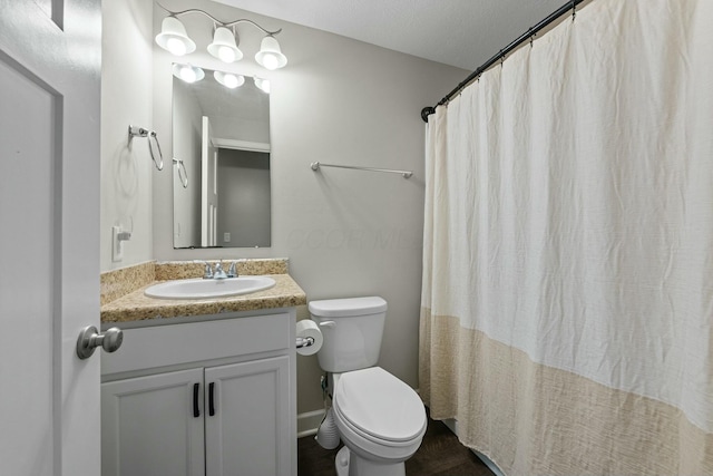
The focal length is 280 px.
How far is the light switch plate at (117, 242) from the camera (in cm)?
101.8
